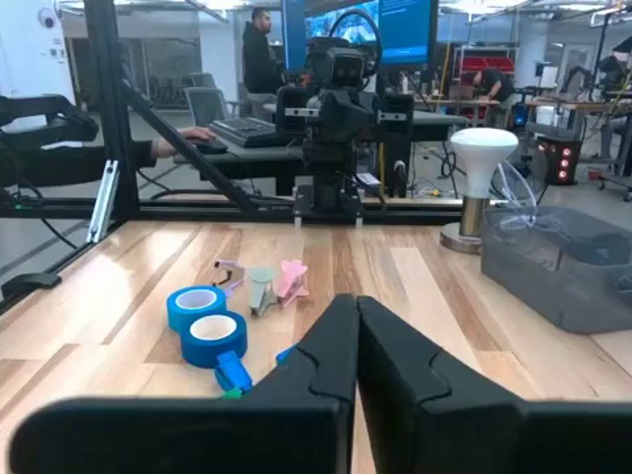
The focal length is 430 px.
The point at 210,307 is how far from the point at 595,34 in centimetres? Leave out the unit.
Answer:
509
Is the point at 427,221 less than 150 centimetres out from the lens?
Answer:
Yes
How far away does the point at 595,34 sit from the point where this was shot in centimetres? Leave out the unit.
Answer:
415
Estimate the camera's range to the point at 577,120. Measure in centimetres. Leave out the unit.
Answer:
405
Is the camera closer to the point at 210,307 than to the point at 619,63?
Answer:
Yes
how far the point at 427,221 from the point at 577,120
Measure in centimetres. Leave out the unit.
Answer:
413
